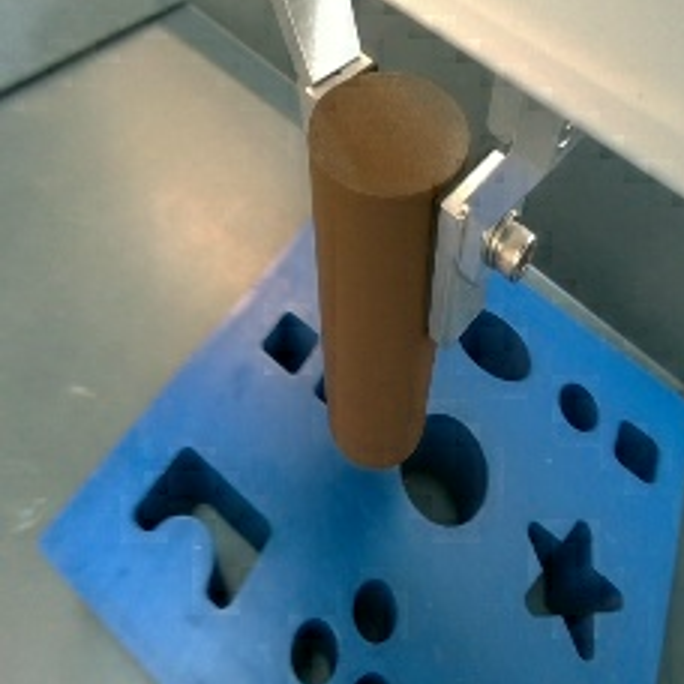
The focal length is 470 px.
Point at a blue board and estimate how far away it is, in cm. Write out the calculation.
Pixel: (514, 577)
Opposite edges: (108, 456), (677, 544)
Size in the image = √((677 - 108)² + (544 - 456)²) = 576 px
Real size ≈ 26.1 cm
Depth = focal length × real size / size in the image = 470 × 26.1 / 576 = 21.3 cm
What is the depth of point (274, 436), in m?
0.214
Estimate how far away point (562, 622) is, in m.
0.196
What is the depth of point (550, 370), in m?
0.255
